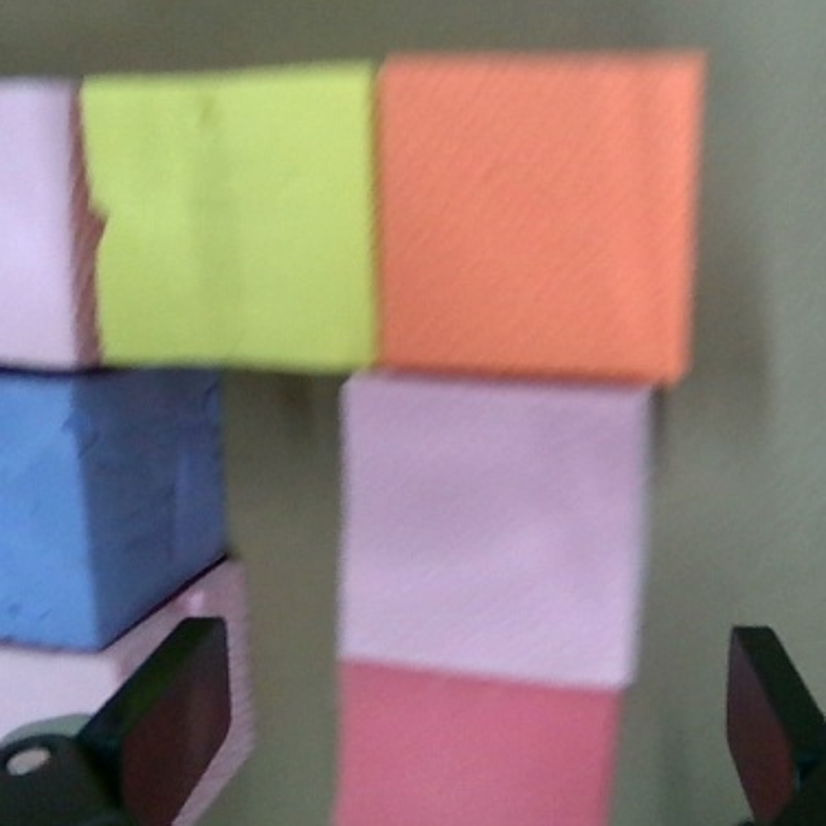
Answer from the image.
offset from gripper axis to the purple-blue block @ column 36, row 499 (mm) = 100 to the left / 26 up
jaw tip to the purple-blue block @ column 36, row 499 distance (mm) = 107
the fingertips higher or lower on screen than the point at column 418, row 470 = lower
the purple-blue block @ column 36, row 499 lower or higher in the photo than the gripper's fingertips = higher
